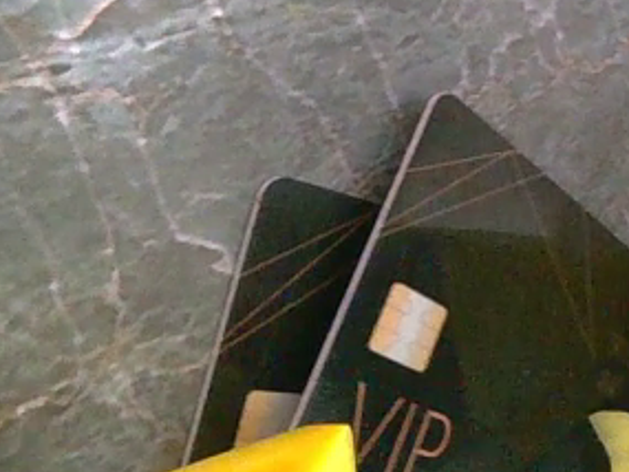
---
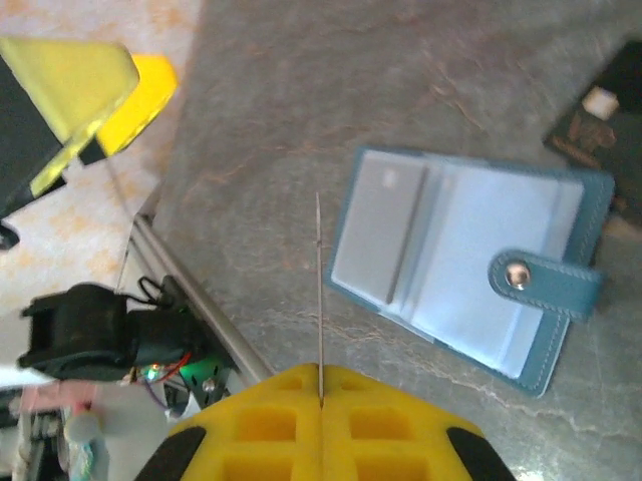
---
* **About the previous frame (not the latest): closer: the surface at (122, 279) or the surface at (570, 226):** surface at (122, 279)
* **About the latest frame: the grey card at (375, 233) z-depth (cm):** 25.3
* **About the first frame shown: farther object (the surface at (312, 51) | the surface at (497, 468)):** surface at (497, 468)
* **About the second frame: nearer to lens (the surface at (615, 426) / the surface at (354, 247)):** surface at (615, 426)
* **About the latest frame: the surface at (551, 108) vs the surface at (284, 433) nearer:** surface at (284, 433)
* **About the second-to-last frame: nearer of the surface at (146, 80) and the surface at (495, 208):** surface at (146, 80)
